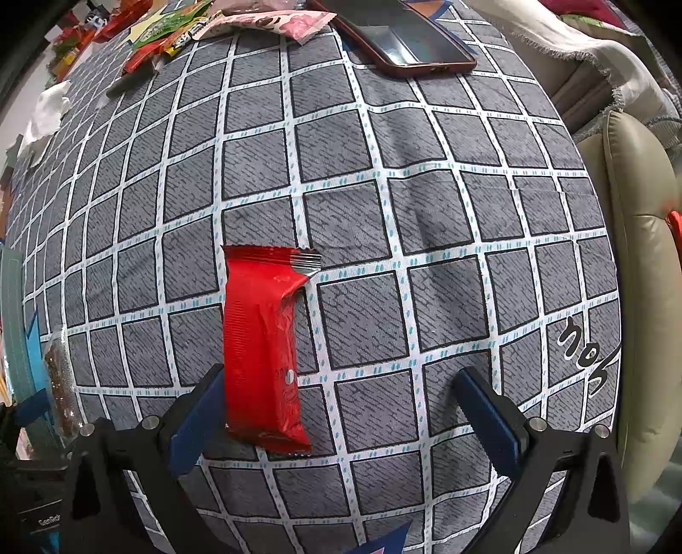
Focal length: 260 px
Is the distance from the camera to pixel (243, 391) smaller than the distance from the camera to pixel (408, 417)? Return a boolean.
True
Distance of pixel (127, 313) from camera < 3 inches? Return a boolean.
False
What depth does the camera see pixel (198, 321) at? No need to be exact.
6 inches
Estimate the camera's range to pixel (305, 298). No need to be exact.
6 inches
